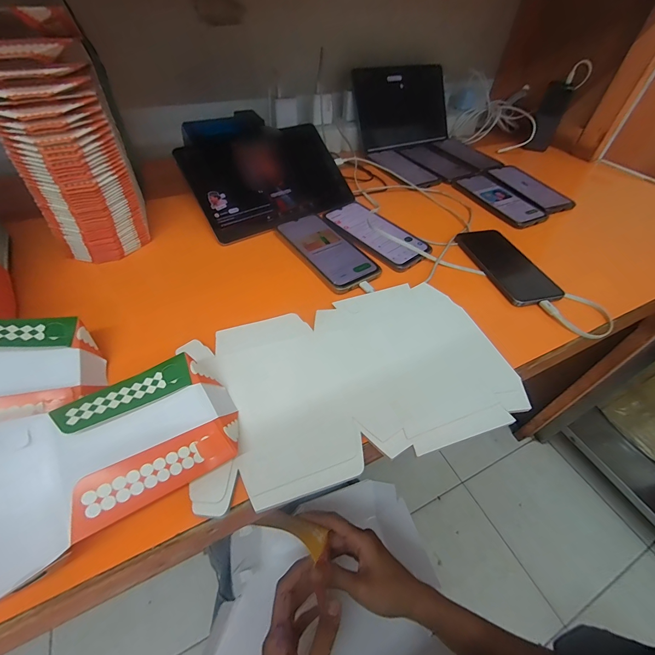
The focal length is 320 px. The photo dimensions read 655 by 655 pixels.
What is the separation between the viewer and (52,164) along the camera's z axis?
0.351 meters

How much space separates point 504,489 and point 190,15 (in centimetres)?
141.5

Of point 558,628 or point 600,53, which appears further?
point 558,628

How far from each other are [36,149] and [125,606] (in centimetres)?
105.6

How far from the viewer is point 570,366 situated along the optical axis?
0.916 metres

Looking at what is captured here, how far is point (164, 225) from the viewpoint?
48.4cm

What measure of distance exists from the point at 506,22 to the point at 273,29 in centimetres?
56.8

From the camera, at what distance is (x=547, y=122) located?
2.449 ft

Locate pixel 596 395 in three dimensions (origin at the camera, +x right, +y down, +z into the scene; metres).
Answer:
(0.861, 0.218, 1.022)

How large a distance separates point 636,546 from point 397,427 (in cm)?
116.2

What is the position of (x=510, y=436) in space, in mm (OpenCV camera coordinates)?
(645, 384, 1126)

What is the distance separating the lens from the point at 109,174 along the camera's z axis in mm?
386

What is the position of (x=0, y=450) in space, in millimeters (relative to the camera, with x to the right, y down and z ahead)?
(-249, 94, 243)

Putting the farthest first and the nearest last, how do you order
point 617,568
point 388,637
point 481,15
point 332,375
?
point 617,568 → point 481,15 → point 388,637 → point 332,375

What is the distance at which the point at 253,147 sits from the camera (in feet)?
1.659

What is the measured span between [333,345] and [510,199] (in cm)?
46.8

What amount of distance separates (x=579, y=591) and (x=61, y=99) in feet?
4.701

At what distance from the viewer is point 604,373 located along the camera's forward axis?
820mm

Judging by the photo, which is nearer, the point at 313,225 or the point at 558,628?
the point at 313,225

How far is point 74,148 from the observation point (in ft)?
1.147

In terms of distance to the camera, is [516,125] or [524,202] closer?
[524,202]

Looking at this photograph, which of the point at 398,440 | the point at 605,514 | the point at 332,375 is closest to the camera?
the point at 398,440

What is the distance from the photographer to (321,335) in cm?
36.3
